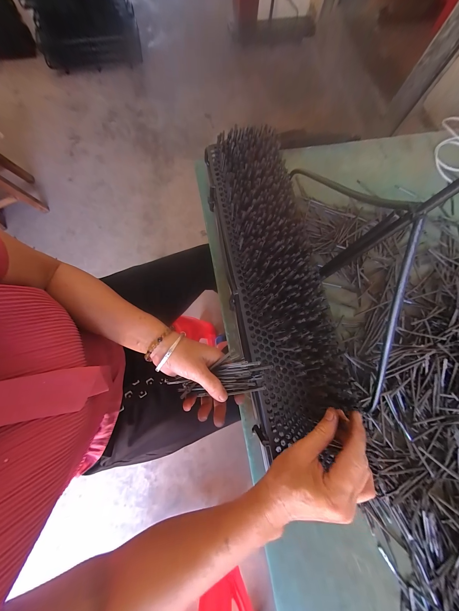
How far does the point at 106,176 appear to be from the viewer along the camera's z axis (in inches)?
51.63

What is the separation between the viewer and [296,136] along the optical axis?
0.492 metres

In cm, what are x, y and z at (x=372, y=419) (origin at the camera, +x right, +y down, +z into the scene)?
(25.3, 20.2, 35.2)

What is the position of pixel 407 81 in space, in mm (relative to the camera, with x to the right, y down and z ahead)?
(870, -1097, 969)

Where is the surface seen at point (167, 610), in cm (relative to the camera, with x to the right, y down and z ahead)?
(-5.9, 29.5, 19.2)

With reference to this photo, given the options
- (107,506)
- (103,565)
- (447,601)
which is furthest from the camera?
(107,506)

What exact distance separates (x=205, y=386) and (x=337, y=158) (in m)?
0.605

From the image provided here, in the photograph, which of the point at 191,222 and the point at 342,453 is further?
the point at 191,222

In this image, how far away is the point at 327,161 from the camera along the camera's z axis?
1.611 feet

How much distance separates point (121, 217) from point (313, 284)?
117.0 cm

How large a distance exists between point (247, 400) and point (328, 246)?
35.8 cm

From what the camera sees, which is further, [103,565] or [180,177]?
[180,177]

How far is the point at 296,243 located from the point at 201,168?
0.992 ft

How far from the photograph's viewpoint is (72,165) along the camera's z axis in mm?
1224

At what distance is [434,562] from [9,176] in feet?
6.787

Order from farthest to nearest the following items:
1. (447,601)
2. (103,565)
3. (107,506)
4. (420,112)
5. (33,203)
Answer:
1. (33,203)
2. (420,112)
3. (107,506)
4. (447,601)
5. (103,565)

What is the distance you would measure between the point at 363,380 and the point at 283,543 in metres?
0.299

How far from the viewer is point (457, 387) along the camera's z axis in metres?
0.355

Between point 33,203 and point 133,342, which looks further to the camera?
point 33,203

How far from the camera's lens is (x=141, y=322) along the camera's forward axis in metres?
0.271

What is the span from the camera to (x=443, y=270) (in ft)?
1.440

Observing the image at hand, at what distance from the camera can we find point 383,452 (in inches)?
13.46

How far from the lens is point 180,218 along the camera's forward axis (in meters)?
1.117
